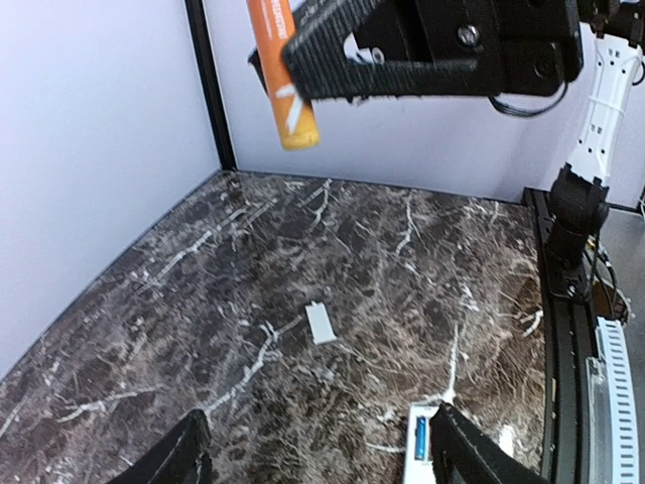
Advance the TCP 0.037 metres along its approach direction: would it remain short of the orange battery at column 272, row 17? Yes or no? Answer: No.
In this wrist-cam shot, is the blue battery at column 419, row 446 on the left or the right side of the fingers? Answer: Right.
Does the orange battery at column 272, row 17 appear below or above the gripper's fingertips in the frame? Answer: Above.
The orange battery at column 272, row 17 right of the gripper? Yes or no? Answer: No.
